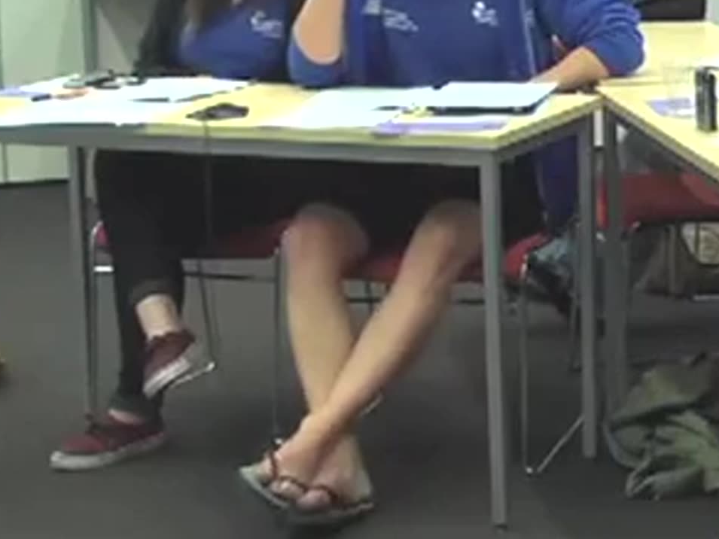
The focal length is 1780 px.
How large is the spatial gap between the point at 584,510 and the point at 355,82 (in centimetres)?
85

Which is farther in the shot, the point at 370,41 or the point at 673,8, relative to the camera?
the point at 673,8

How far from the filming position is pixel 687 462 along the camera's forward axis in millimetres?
3060

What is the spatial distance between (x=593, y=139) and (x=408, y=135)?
18.3 inches

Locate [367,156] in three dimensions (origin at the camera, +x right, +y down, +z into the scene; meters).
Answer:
(0.01, -0.18, 2.77)

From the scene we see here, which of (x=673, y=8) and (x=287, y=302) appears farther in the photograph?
(x=673, y=8)

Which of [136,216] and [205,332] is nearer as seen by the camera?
[136,216]

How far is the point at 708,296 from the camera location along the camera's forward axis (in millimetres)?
4319

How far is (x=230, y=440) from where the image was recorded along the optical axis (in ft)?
11.1

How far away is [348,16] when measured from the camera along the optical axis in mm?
3127

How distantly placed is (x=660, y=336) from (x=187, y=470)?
1.29 metres

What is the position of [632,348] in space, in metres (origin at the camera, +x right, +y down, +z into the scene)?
(0.60, 0.17, 3.92)

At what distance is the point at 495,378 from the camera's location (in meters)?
2.80

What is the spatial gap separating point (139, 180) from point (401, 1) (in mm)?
558

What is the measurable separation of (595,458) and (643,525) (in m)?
0.34

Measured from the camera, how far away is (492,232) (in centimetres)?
273

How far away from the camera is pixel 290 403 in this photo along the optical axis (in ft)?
11.7

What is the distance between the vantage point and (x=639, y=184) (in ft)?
11.7

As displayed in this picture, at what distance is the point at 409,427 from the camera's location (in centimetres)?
345

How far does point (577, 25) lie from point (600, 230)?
1.33 feet

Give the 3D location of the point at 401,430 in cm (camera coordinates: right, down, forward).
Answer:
(8, 31, 343)
